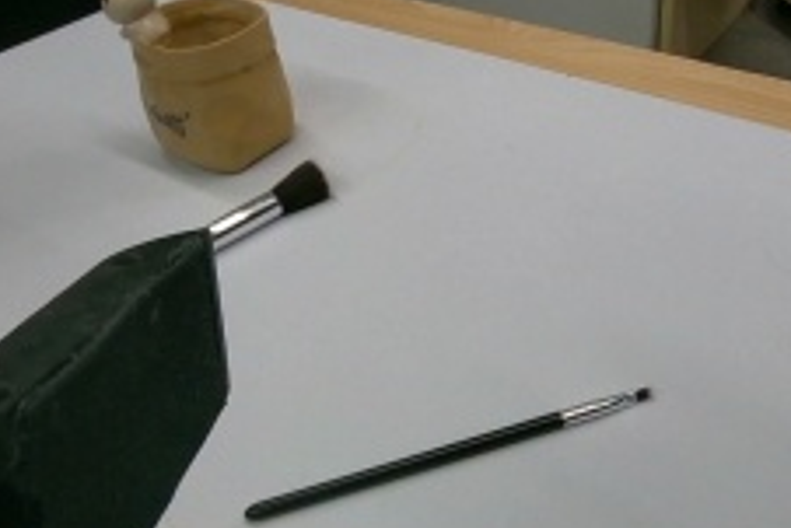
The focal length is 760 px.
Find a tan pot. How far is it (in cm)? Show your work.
Pixel: (215, 96)
Edge pixels: (146, 102), (278, 65)
Apparent size = √((278 - 146)² + (102 - 65)²) = 137 px
Actual size ≈ 7.2 cm
Distance = focal length × actual size / apparent size = 760 × 7.2 / 137 = 39.9 cm
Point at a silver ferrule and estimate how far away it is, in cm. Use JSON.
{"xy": [257, 211], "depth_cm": 37.7}
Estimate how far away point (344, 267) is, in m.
0.354
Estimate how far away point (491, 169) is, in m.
0.412
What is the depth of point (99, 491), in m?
0.068
